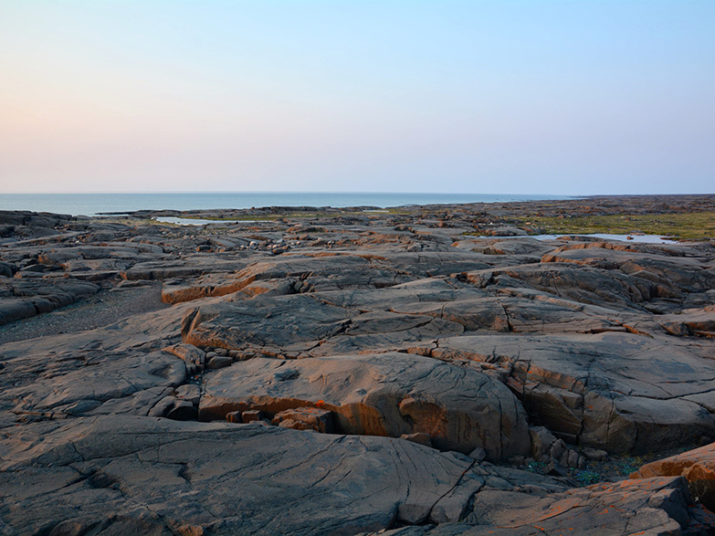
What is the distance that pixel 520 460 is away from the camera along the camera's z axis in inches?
278

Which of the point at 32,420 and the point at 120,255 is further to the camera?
the point at 120,255

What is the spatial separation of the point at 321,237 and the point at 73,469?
25.6 meters

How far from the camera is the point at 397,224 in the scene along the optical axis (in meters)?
45.5

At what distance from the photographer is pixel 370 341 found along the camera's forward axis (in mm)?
10689

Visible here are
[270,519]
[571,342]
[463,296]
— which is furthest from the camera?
[463,296]

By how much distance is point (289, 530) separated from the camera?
4959mm

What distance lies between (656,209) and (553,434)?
82.9 meters

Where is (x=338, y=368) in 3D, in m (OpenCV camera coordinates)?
(-0.40, 2.11, 8.66)

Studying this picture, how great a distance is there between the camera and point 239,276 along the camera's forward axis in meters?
17.3

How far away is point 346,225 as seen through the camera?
44370 mm

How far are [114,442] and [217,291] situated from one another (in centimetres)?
996

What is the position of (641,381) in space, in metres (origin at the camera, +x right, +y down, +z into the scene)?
(5.88, 2.34, 8.34)

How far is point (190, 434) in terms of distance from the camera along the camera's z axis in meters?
6.73

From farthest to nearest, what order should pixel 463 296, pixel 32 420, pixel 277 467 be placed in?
pixel 463 296 > pixel 32 420 > pixel 277 467

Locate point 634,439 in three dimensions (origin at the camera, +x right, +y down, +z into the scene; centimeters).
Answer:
(503, 312, 733)

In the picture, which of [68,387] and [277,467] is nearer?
[277,467]

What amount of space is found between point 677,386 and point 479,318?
4641 millimetres

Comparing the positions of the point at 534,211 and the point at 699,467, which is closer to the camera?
the point at 699,467

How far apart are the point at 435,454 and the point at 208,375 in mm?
5566

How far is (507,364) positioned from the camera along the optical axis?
340 inches

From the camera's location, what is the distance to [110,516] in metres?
5.07

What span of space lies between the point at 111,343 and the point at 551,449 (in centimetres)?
1110
